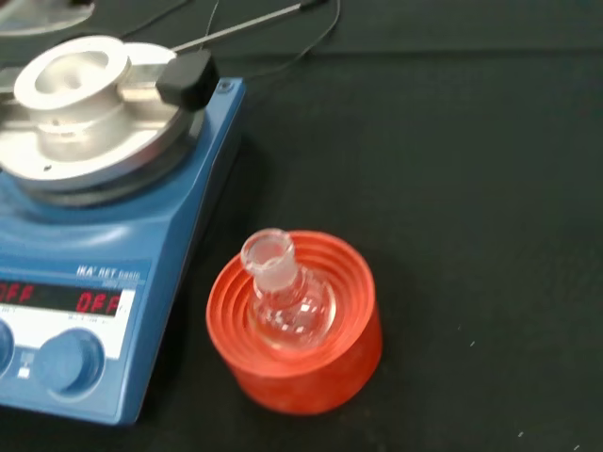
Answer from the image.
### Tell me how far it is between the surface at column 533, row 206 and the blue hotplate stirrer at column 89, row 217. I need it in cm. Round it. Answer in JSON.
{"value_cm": 29}

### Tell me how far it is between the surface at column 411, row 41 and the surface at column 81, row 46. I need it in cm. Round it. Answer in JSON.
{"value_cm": 29}

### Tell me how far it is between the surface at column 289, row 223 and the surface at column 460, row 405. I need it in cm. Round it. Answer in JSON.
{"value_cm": 17}

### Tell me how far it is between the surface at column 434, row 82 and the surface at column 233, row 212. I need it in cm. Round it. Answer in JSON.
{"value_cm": 21}

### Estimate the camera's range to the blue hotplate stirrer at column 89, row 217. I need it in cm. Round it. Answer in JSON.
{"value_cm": 37}

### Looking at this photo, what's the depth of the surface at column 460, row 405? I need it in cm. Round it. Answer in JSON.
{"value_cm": 31}

